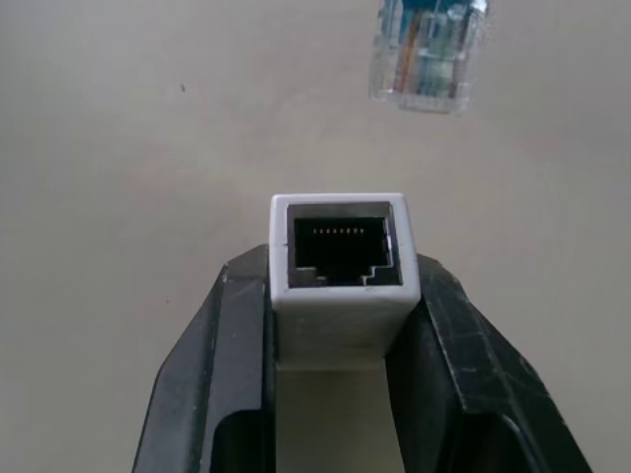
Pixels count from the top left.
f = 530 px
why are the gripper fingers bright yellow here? They aren't yellow, the fingers are black or dark grey.
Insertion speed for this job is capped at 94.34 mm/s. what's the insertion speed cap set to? The insertion speed cap is 94.34 mm/s.
Depth of the spot at 168,93 from the viewer? No need to be exact. approx. 129 millimetres
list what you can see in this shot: A white block with a network-style socket, two dark gripper fingers, a clear cable plug and a pale plain surface.
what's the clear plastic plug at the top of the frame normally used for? Connecting a network cable
